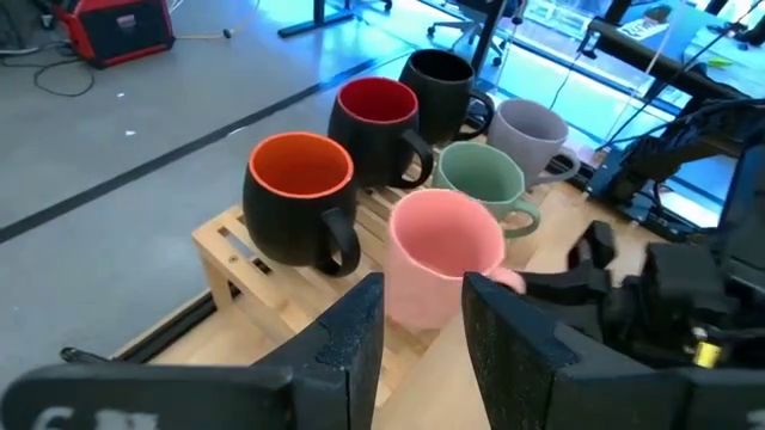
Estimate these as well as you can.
(1) As the camera sees it, are both 'the gripper isn't right of the green mug near 479,172' and 'the green mug near 479,172 isn't left of the gripper' true?
Solution: Yes.
(2) Which side of the gripper, right or left, faces away from the green mug near 479,172 in the camera image?
Solution: Left.
